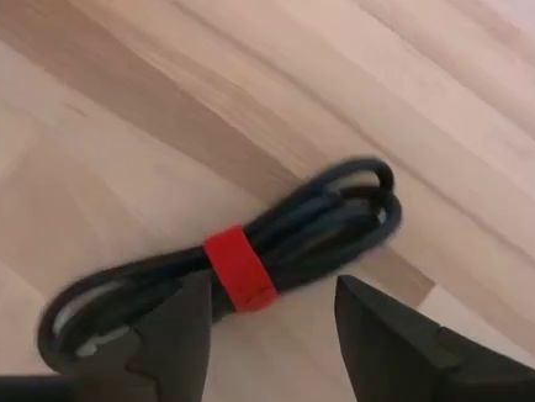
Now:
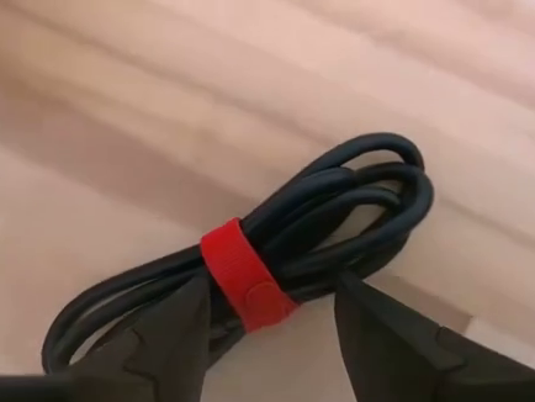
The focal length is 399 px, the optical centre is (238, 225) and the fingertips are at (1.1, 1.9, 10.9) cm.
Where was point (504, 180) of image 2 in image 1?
[479, 177]
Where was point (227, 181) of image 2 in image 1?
[252, 138]
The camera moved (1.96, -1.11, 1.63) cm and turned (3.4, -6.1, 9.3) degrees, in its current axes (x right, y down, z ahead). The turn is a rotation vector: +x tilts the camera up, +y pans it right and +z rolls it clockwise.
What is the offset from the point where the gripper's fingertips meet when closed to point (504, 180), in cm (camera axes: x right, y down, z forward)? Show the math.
Match in image 1: (479, 177)
Lens distortion: small
With the camera's turn undone = (479, 177) rotated by (-3.4, 6.1, -9.3) degrees = (528, 154)
Shift in y = 154 − 180 = -26 px
Pixels from centre = 154 − 225 = -71 px
Depth = (focal length × move down − pixels from centre × move ahead) / shift = (399 × (-1.11) − (-71) × 1.63) / (-26) = (-442.89 − (-115.73)) / (-26) = -327.16 / (-26) = 12.6 cm
Right of the camera = (x − centre x) × depth / focal length = (504 − 238) × 12.6 / 399 = 8.4 cm
Down from the camera = (y − centre y) × depth / focal length = (180 − 225) × 12.6 / 399 = -1.4 cm
Offset = (right, down, depth) − fingertips = (8.4, -1.4, 12.6) − (1.1, 1.9, 10.9) = (7.3, -3.3, 1.7) cm
Would closing now pinch that exact spot? no
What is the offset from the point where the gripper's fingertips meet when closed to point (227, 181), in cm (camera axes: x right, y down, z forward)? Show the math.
Match in image 1: (252, 138)
Lens distortion: small
With the camera's turn undone = (252, 138) rotated by (-3.4, 6.1, -9.3) degrees = (282, 157)
Shift in x = 282 − 227 = 55 px
Pixels from centre = 282 − 238 = 44 px
Depth = (focal length × move right − pixels from centre × move ahead) / shift = (399 × 1.96 − 44 × 1.63) / 55 = (782.04 − 71.72) / 55 = 710.32 / 55 = 12.9 cm
Right of the camera = (x − centre x) × depth / focal length = (227 − 238) × 12.9 / 399 = -0.4 cm
Down from the camera = (y − centre y) × depth / focal length = (181 − 225) × 12.9 / 399 = -1.4 cm
Offset = (right, down, depth) − fingertips = (-0.4, -1.4, 12.9) − (1.1, 1.9, 10.9) = (-1.5, -3.3, 2.0) cm
Would closing now pinch that exact spot? no
